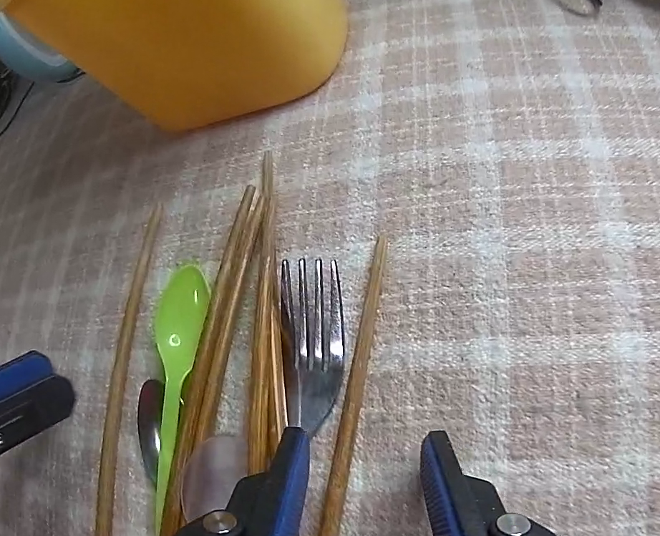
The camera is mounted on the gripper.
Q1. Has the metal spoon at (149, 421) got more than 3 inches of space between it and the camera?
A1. Yes

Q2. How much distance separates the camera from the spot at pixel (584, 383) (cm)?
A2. 11.8 centimeters

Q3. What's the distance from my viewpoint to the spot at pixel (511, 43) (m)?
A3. 0.181 meters

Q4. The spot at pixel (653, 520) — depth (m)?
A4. 0.091 meters

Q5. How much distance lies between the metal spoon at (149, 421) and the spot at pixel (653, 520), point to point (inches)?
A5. 7.3 inches

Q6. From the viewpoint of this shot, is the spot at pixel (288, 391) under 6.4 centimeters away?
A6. No

